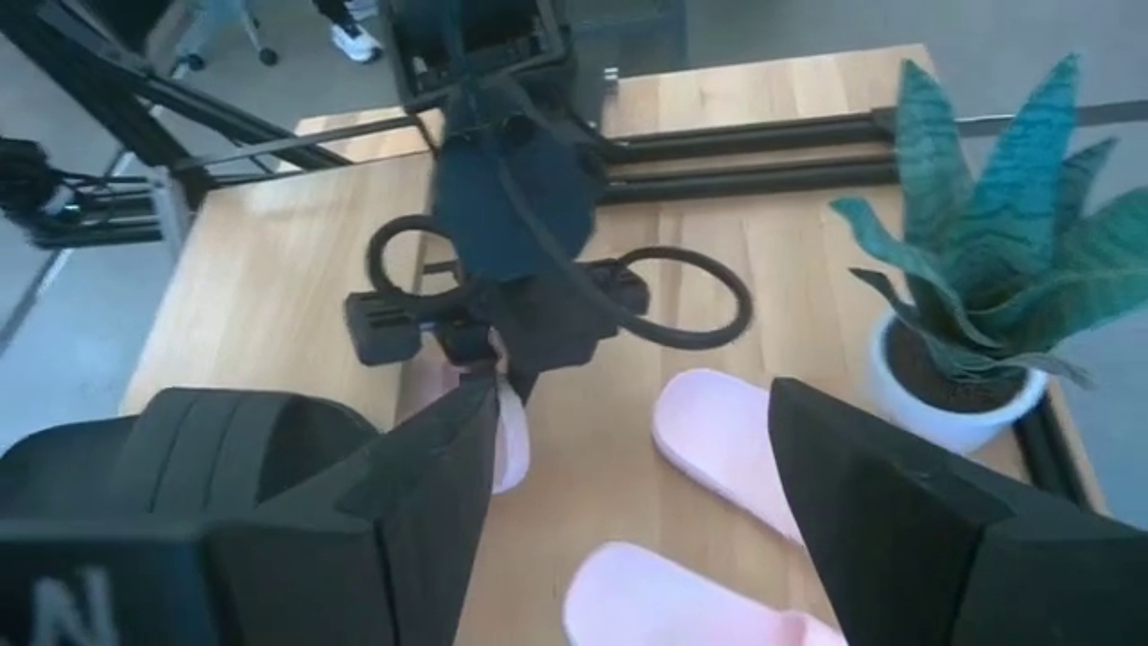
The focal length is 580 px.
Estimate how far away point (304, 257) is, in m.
0.401
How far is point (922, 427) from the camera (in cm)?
36.3
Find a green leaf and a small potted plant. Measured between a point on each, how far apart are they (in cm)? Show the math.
Green leaf: pixel (930, 158), depth ≈ 31.4 cm
Small potted plant: pixel (1026, 270), depth ≈ 28.8 cm
Gap across the image ≈ 7.1 cm
Depth gap = 31.4 - 28.8 = 2.6 cm
Distance = √(gap across the image² + depth gap²) = √(7.1² + 2.6²) = 7.6 cm
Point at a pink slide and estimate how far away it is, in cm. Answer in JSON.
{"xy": [639, 602], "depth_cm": 36.7}
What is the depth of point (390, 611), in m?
0.067
